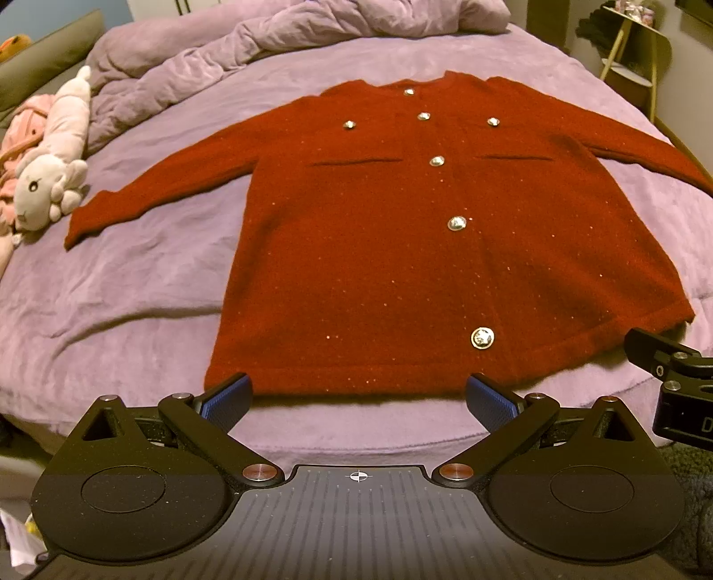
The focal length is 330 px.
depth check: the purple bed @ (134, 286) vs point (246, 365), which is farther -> purple bed @ (134, 286)
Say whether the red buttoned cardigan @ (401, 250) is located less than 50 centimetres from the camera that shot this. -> yes
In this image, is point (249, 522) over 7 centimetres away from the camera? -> no
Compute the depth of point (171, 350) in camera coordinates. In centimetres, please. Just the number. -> 29.7
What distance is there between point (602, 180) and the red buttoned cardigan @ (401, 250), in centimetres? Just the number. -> 28.7
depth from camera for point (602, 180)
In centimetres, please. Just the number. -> 31.8
